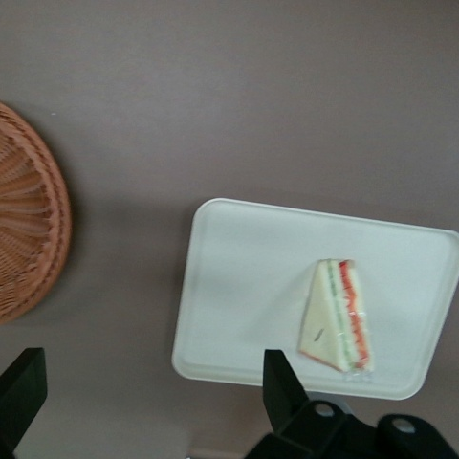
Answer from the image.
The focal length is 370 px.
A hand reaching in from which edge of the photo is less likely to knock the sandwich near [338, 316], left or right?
left

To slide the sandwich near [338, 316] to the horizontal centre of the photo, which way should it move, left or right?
left

